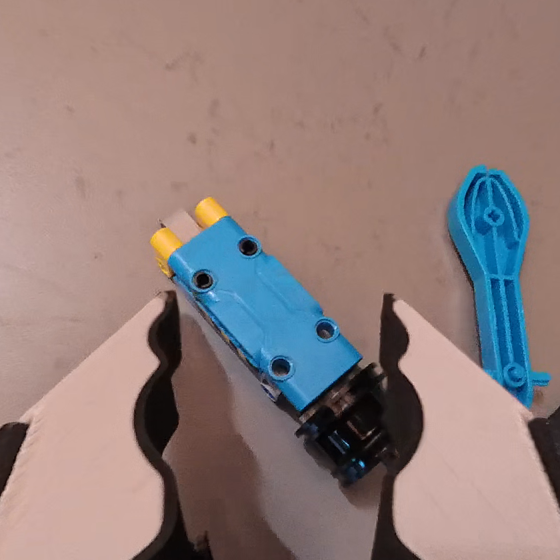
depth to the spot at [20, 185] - 16.6 cm.
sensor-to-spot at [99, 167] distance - 17.3 cm.
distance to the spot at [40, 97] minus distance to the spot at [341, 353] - 3.6 cm.
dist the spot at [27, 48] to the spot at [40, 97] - 1.7 cm.
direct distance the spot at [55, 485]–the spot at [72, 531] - 1.0 cm.
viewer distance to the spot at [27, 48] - 18.0 cm.
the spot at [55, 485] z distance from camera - 7.6 cm.
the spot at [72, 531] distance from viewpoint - 6.9 cm.
